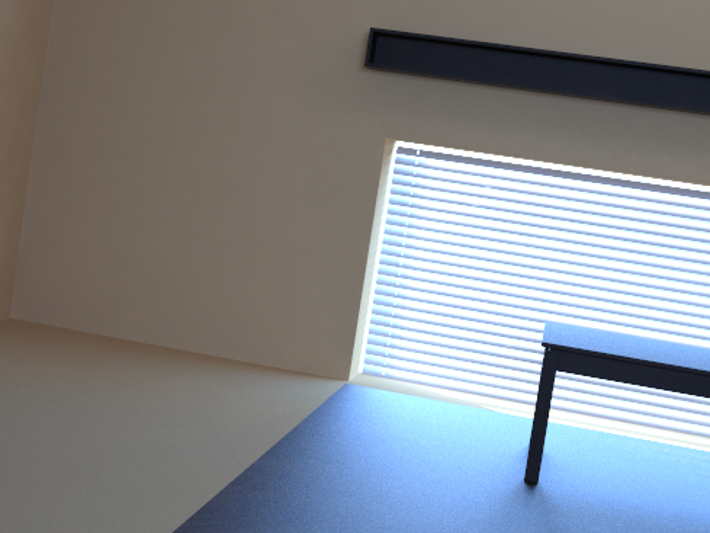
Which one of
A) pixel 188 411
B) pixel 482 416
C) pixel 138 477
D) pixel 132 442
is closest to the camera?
pixel 138 477

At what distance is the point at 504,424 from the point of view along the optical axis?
678 centimetres

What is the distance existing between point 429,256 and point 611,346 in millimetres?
2039

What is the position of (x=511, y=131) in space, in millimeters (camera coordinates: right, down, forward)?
(863, -747, 7136)

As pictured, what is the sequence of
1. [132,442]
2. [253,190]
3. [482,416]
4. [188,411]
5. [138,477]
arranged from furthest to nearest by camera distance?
1. [253,190]
2. [482,416]
3. [188,411]
4. [132,442]
5. [138,477]

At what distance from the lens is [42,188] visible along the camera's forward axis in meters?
7.59

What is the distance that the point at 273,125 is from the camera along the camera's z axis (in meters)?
7.35

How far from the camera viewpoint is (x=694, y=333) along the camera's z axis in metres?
7.39

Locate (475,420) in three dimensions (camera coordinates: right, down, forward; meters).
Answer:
(0.62, 0.80, 6.77)

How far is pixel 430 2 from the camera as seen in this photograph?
7166 mm

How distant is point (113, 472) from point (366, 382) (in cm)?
292

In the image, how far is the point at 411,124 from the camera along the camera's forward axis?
7219mm

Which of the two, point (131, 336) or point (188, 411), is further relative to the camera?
point (131, 336)

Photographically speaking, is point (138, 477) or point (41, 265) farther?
point (41, 265)

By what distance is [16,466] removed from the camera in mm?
4491

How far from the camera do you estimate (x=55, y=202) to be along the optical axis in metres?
7.58

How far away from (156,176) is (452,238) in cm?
177

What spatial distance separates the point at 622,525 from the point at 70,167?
158 inches

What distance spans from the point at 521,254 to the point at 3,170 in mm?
3015

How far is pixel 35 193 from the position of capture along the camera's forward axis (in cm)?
760

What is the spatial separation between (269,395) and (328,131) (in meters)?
1.64

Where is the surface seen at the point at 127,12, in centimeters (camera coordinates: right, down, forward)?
(-134, -149, 745)
